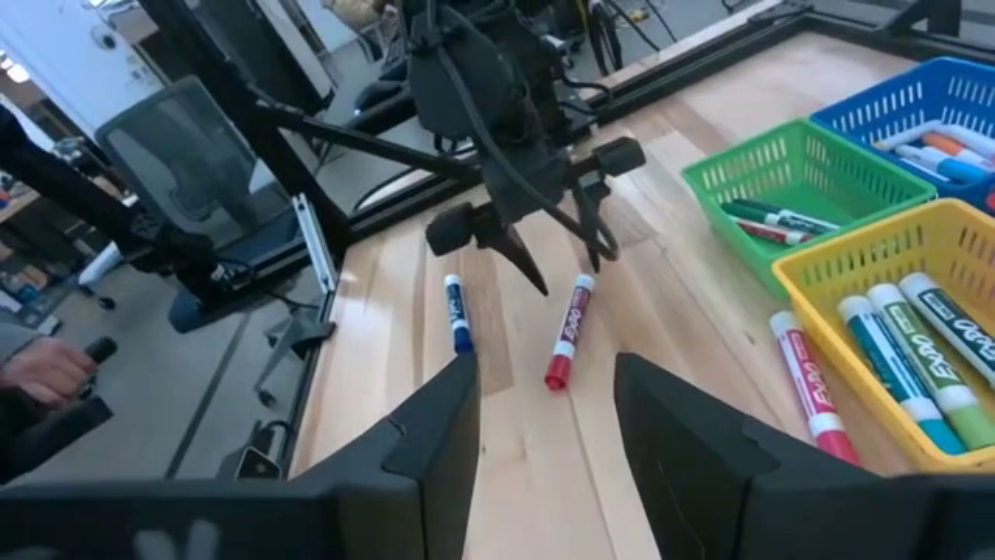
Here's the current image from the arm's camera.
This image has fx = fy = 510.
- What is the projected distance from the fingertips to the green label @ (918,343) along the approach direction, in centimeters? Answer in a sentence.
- The approach depth from the fingertips to the green label @ (918,343) is about 16.1 centimeters.
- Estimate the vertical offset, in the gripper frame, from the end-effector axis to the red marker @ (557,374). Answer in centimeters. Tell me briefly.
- The gripper should go 14.9 centimeters down.
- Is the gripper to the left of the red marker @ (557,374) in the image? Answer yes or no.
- yes
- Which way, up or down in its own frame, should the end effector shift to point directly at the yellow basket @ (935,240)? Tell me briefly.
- It's down.
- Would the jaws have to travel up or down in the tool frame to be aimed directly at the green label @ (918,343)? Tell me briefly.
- Shift down.
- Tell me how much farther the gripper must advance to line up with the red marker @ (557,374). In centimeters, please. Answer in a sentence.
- For the fingertips to be even with the red marker @ (557,374), the arm must advance 24.8 centimeters.
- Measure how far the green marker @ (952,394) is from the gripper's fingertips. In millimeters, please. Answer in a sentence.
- The gap between the jaw tips and the green marker @ (952,394) is about 273 millimeters.
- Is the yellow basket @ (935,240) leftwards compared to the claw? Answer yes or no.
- no
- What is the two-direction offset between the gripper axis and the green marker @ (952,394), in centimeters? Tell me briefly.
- Go 22.4 centimeters right and 9.0 centimeters down.
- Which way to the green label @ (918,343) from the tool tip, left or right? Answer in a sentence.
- To bring the tool in line with the green label @ (918,343), nudge it right.
